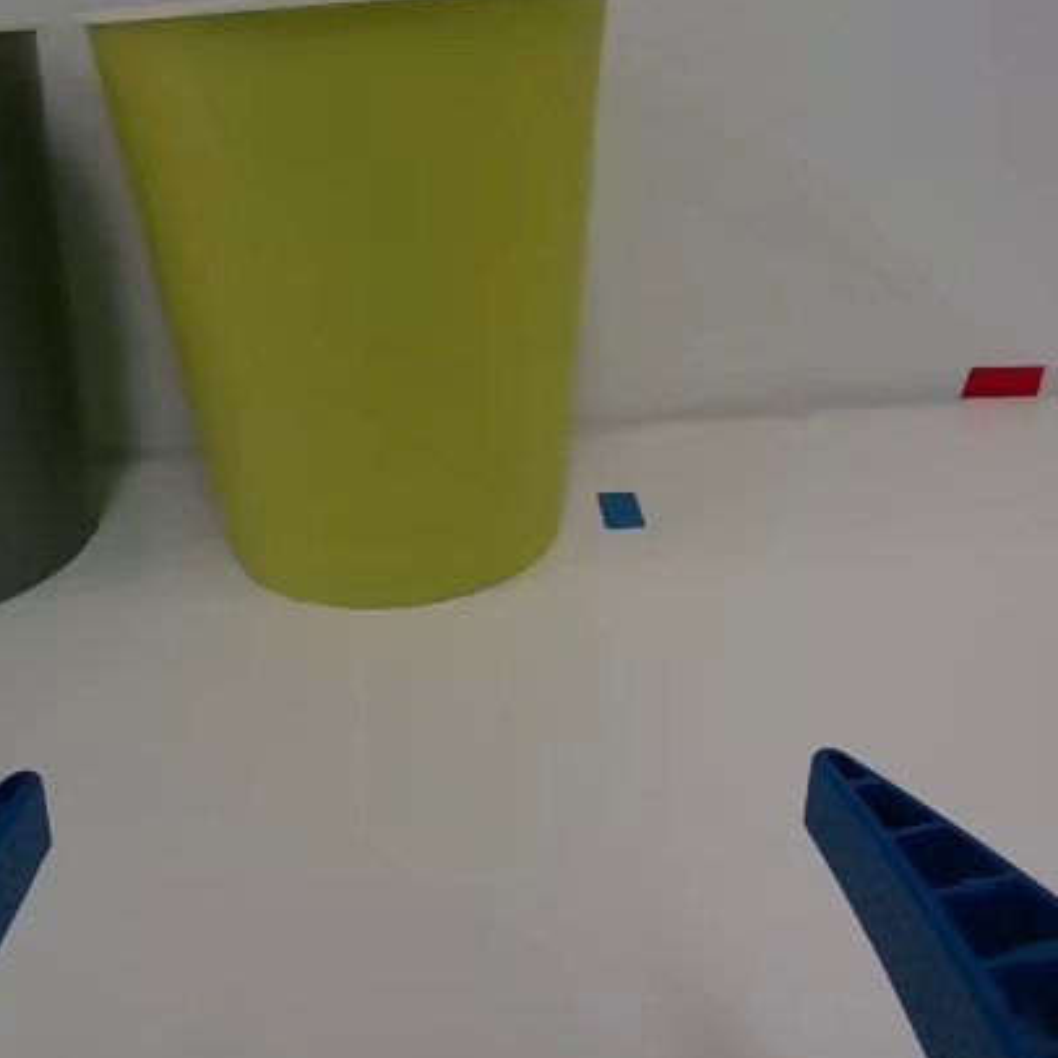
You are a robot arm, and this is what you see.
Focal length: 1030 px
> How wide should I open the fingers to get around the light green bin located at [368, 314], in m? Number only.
0.166
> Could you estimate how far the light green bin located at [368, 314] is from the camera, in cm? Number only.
36.0
